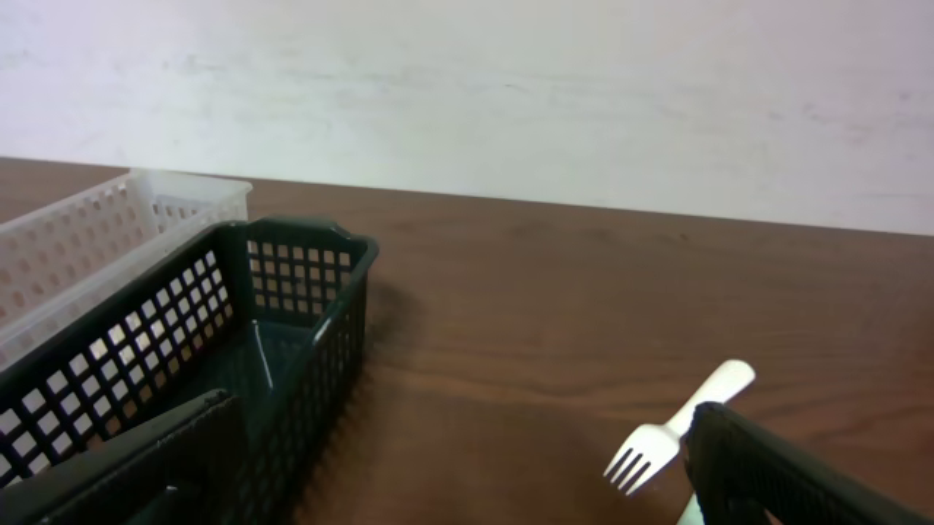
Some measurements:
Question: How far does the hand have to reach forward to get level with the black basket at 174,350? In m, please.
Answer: 0.179 meters.

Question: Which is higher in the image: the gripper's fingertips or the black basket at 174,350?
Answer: The black basket at 174,350.

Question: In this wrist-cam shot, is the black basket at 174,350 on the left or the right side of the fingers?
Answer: Left.

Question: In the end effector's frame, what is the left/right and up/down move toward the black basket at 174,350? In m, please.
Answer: 0.188 meters to the left and 0.108 meters down.

